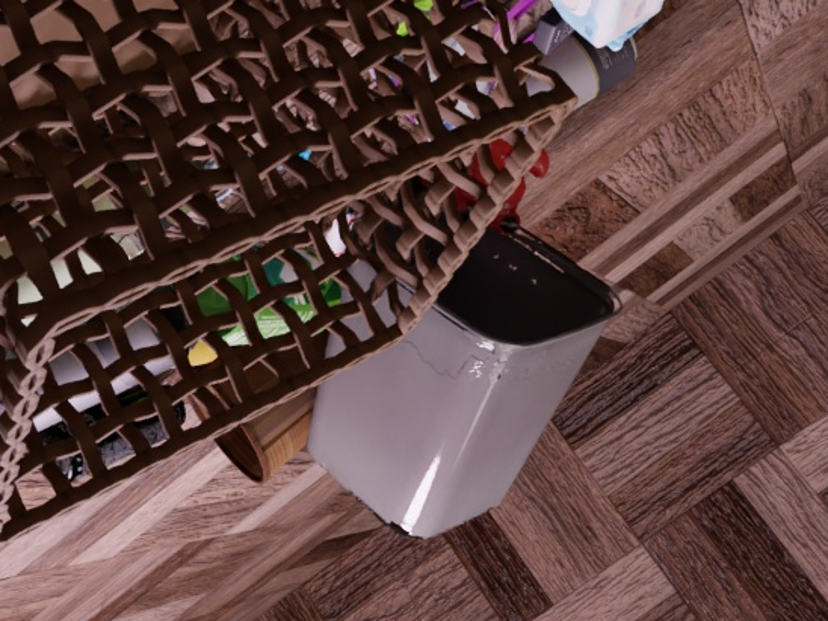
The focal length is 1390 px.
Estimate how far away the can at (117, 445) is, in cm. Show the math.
Edges: (57, 463), (183, 403)
Actual span ≈ 12.5 cm
Span in the image = √((183 - 57)² + (463 - 403)²) = 140 px
Depth = focal length × actual span / span in the image = 1390 × 12.5 / 140 = 124.1 cm
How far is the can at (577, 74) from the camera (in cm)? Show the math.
Edges: (529, 77), (631, 76)
Actual span ≈ 8.2 cm
Span in the image = √((631 - 529)² + (77 - 76)²) = 102 px
Depth = focal length × actual span / span in the image = 1390 × 8.2 / 102 = 111.7 cm
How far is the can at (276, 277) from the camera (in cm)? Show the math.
Edges: (190, 348), (342, 286)
Actual span ≈ 13.0 cm
Span in the image = √((342 - 190)² + (348 - 286)²) = 164 px
Depth = focal length × actual span / span in the image = 1390 × 13.0 / 164 = 110.2 cm
